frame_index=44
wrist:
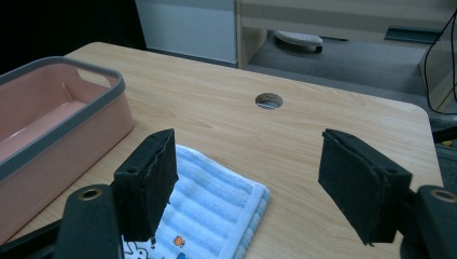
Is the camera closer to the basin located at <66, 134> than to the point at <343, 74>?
yes
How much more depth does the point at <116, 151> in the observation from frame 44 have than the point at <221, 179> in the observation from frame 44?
7.0 centimeters
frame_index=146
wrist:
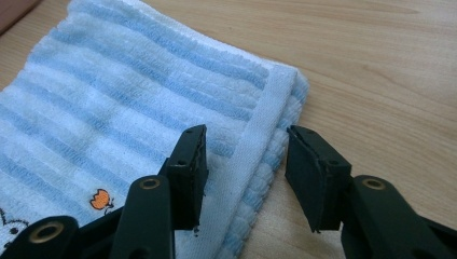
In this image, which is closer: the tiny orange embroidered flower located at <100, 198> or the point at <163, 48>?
the tiny orange embroidered flower located at <100, 198>
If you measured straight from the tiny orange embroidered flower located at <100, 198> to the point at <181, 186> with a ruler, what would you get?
4.4 centimeters
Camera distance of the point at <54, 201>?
9.0 centimeters
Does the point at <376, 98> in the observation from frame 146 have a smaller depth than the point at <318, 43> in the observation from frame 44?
yes
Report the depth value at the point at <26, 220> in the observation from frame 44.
26.7 centimeters
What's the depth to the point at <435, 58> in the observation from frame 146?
13.3 centimeters
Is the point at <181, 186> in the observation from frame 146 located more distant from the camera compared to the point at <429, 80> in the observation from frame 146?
no
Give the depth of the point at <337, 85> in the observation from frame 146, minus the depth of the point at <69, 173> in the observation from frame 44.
-16.5 centimeters
